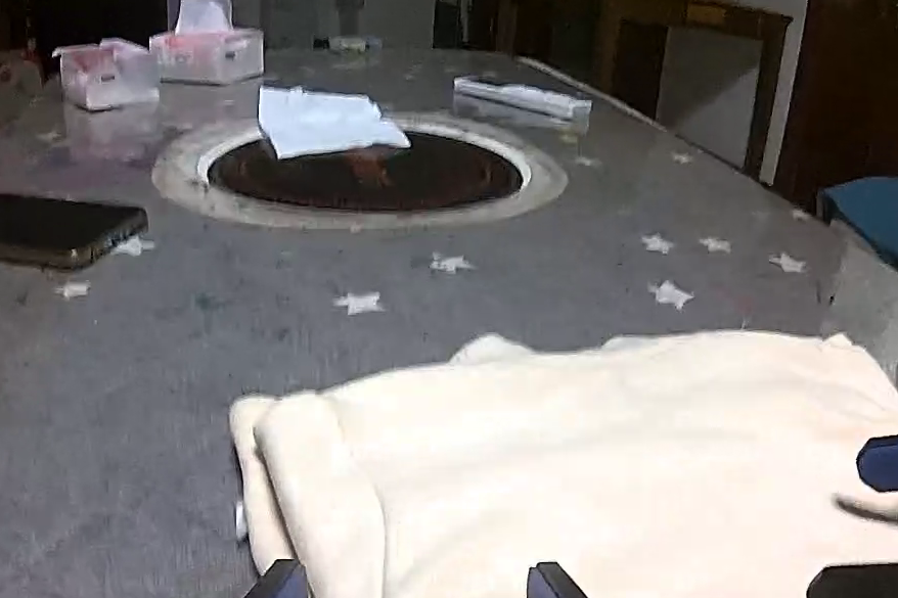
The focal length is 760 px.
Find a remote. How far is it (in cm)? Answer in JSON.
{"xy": [521, 99], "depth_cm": 76.4}
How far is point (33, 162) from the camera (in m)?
0.57
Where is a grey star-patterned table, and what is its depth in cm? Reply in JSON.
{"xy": [55, 412], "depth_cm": 27.8}
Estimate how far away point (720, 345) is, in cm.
29.9
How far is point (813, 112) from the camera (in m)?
2.23
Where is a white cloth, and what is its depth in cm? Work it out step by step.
Position in the image: (327, 130)
Edge pixels: (256, 122), (398, 126)
Span in the image = √((398 − 256)² + (126 − 122)²) = 142 px
True span ≈ 12.7 cm
Distance = focal length × true span / span in the image = 760 × 12.7 / 142 = 68.0 cm
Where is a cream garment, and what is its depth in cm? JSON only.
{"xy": [618, 473], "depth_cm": 22.7}
